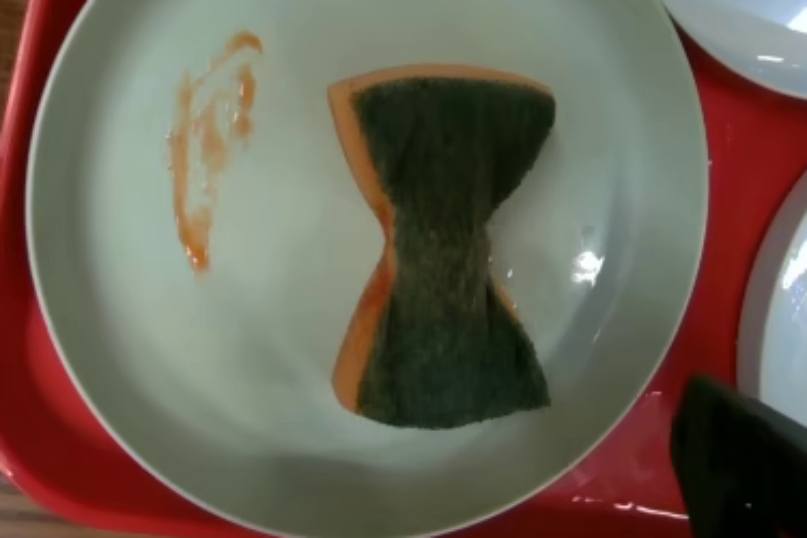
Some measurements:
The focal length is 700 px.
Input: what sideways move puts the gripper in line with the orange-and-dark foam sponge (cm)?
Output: right by 2.8
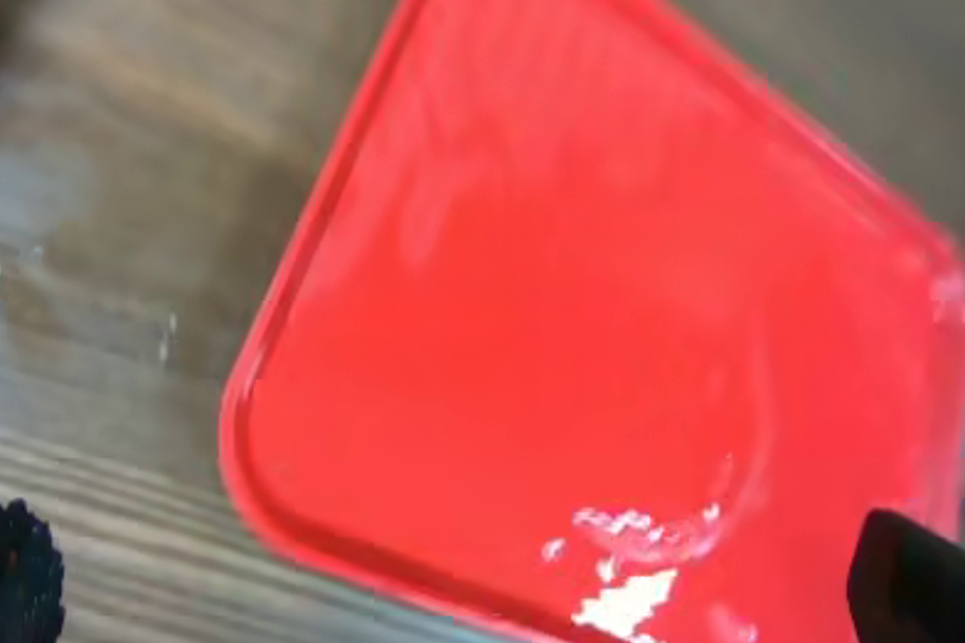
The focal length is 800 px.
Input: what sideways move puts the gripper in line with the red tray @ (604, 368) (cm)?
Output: right by 6.7
